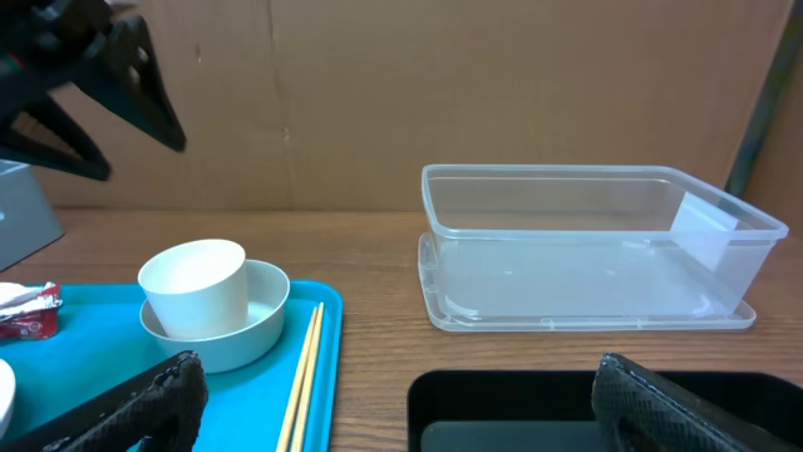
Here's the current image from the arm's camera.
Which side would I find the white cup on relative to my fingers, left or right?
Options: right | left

left

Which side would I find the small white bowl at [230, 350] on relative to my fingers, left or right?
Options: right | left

left

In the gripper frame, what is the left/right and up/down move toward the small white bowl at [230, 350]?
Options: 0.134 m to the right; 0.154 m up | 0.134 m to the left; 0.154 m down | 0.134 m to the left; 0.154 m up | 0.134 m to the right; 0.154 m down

0.134 m to the left; 0.154 m down

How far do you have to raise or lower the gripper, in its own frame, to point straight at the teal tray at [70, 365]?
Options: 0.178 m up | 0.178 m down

0.178 m down

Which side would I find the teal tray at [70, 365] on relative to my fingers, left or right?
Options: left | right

left

